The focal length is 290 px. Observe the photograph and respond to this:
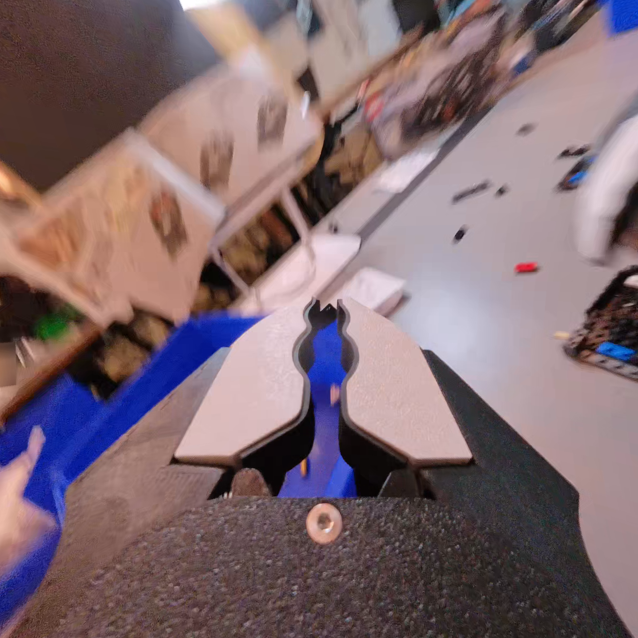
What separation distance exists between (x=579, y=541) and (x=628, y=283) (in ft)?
0.814

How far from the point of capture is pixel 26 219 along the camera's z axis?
327 millimetres

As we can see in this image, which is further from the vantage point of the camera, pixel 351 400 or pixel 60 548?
pixel 351 400

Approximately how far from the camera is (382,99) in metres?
0.557

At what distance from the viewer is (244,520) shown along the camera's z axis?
1.93 inches

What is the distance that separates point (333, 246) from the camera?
20.72 inches

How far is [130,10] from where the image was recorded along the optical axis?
0.347 m

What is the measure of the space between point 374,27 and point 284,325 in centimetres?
641.2

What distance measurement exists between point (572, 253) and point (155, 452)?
0.334 m

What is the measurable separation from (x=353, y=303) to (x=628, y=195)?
0.132m

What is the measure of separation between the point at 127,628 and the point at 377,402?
57mm

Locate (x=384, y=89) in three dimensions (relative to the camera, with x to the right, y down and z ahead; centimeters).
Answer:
(12.3, -42.8, 54.8)

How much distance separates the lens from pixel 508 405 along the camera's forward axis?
204mm

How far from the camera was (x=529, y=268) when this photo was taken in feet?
0.864

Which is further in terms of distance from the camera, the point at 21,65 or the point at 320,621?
the point at 21,65

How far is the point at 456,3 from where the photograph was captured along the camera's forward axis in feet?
10.076

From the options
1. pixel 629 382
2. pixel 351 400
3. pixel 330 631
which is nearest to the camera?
pixel 330 631

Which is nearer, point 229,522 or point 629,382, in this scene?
point 229,522

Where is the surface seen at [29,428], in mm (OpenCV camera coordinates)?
(-505, 192, 531)

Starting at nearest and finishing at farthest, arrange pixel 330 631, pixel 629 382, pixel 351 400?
pixel 330 631 < pixel 351 400 < pixel 629 382

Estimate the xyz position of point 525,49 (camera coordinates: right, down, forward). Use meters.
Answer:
(0.471, -0.613, 0.653)

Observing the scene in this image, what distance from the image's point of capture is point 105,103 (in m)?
0.342

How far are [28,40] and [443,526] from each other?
0.536 meters
